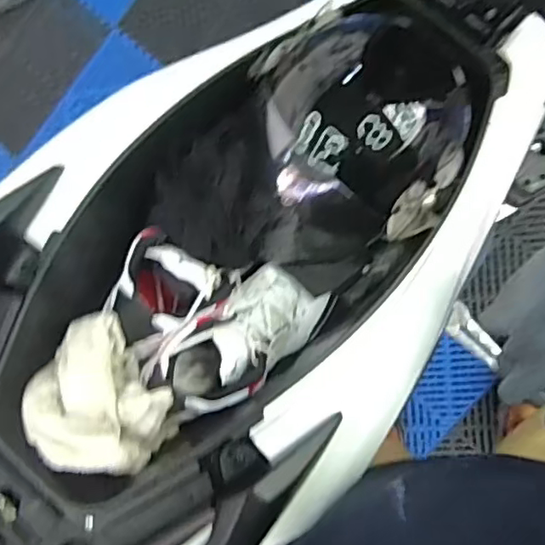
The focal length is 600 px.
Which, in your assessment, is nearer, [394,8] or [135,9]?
[394,8]

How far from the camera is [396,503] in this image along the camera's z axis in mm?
462

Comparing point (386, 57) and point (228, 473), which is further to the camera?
point (386, 57)

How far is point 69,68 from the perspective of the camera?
4.931 feet

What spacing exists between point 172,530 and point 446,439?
0.902m

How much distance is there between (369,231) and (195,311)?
0.229m

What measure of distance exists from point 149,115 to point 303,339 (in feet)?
1.040

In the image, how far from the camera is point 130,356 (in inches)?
26.62

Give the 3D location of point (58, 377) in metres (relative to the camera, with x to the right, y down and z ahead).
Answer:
(-0.227, 0.113, 0.626)

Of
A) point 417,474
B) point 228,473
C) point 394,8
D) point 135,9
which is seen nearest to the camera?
point 417,474

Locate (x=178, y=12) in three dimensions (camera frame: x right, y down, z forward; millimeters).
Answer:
(-225, -611, 1500)

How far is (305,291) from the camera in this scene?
0.739 m

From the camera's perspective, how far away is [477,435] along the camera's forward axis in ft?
4.287

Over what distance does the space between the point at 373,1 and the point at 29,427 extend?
1.999 ft

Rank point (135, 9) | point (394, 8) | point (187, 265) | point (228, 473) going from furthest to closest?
point (135, 9) > point (394, 8) > point (187, 265) > point (228, 473)

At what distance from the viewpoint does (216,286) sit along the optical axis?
67.7 cm

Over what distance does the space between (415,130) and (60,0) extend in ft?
3.712

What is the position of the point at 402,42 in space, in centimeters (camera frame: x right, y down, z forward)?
(14.0, -24.6, 68.8)

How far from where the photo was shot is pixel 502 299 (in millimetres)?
643

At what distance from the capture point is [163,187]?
0.680 metres

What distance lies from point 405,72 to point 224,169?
22.8 cm

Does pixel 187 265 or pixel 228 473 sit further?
pixel 187 265

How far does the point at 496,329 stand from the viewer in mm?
645
